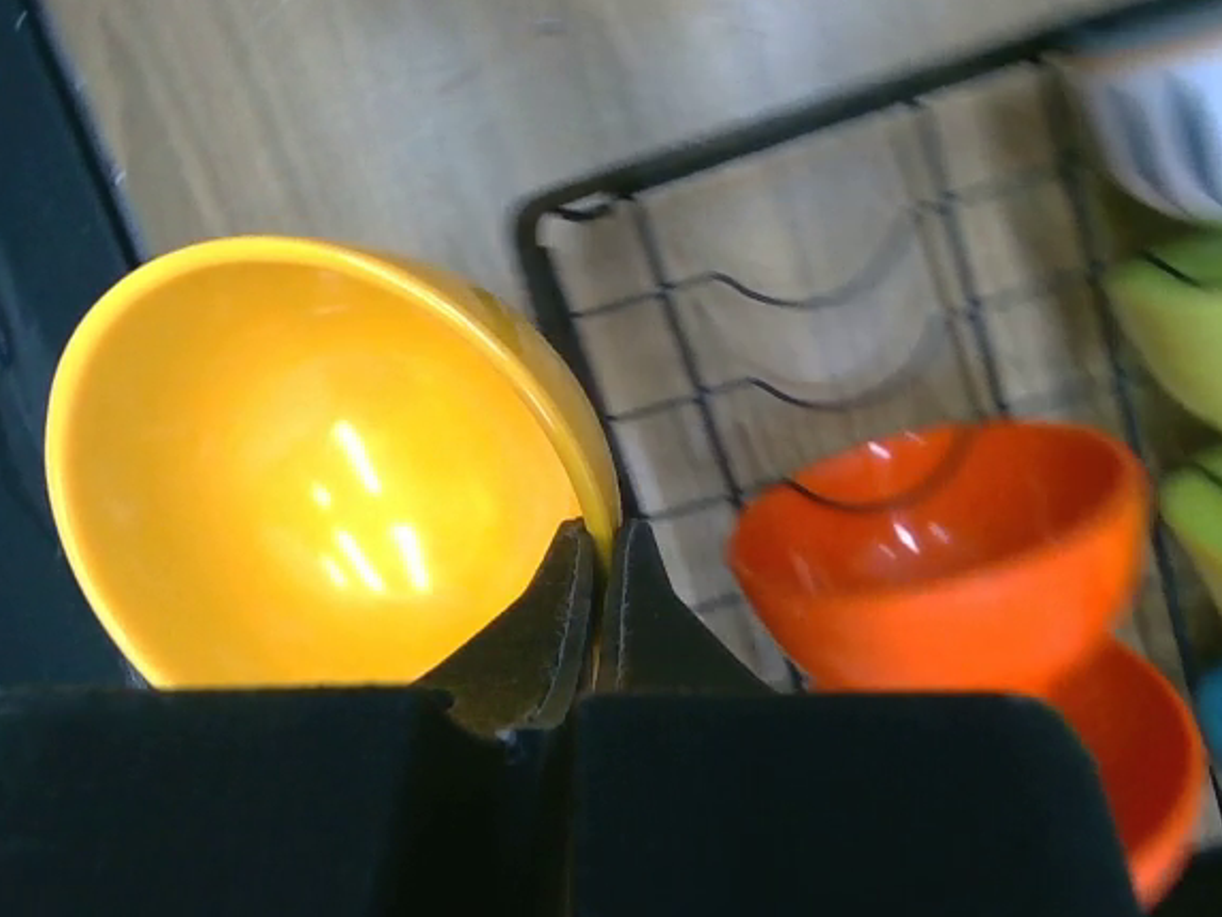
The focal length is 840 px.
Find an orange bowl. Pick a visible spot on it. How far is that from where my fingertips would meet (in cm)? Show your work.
Where the fingertips would meet: at (609, 539), depth ≈ 14.9 cm
Orange bowl: at (958, 521), depth ≈ 25.9 cm
Forward = object depth − fingertip depth = 25.9 − 14.9 = 11.0 cm
Right of the fingertips ≈ 10.4 cm
Down from the fingertips ≈ 0.9 cm
Distance = √(forward² + right² + down²) = √(11.0² + 10.4² + 0.9²) = 15.2 cm
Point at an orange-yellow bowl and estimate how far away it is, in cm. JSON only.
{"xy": [323, 455], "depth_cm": 18.2}
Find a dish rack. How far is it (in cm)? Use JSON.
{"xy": [854, 265], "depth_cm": 28.0}
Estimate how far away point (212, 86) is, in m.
0.284
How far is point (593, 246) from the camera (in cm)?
28.6
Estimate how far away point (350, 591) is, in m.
0.186
